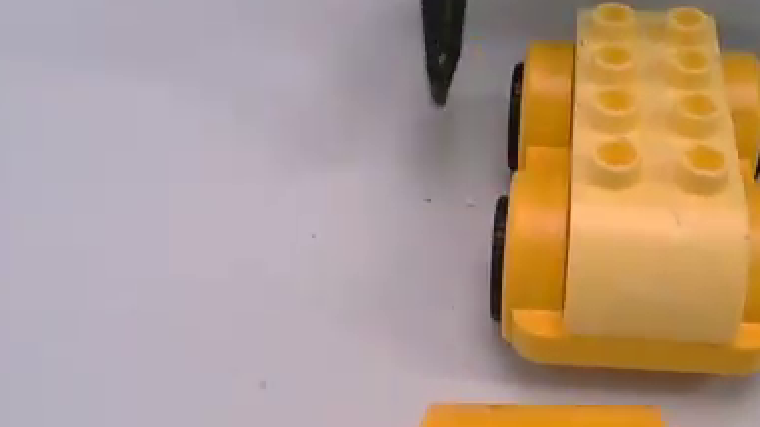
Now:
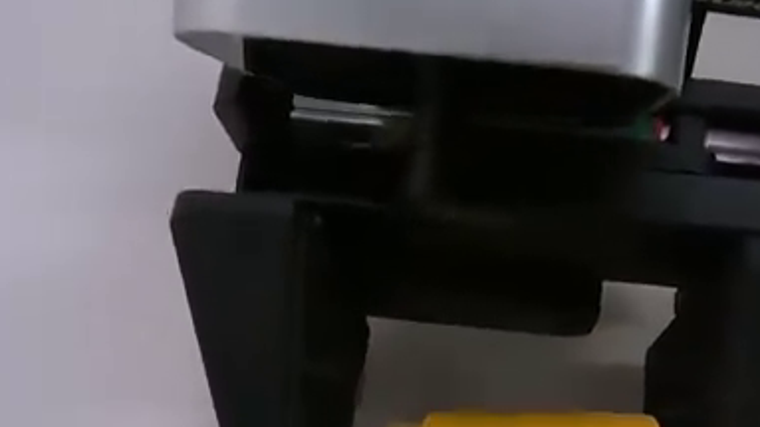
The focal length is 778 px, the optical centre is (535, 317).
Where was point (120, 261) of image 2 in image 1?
out of view
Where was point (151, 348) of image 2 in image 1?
[352, 41]
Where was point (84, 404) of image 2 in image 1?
[310, 70]
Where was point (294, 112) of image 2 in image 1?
out of view
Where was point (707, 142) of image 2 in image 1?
out of view
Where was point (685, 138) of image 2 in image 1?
out of view
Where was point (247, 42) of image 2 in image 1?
moved
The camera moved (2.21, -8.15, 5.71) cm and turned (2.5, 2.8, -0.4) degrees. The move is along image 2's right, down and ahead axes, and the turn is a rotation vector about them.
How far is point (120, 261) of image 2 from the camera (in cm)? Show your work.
In image 1: out of view, so can't triangulate
Depth by eye: about 19.5 cm
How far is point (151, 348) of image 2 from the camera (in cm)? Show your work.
In image 1: (352, 41)
Lens distortion: small
Corrected for the turn = (352, 41) rotated by (-2.5, -2.8, 0.4) degrees = (316, 74)
Shift in y = 74 - 348 = -274 px
Pixels from centre = 74 - 317 = -243 px
Depth = (focal length * move down - pixels from centre * move ahead) / shift = (778 * (-8.15) - (-243) * 5.71) / (-274) = (-6340.7 - (-1387.53)) / (-274) = -4953.17 / (-274) = 18.1 cm
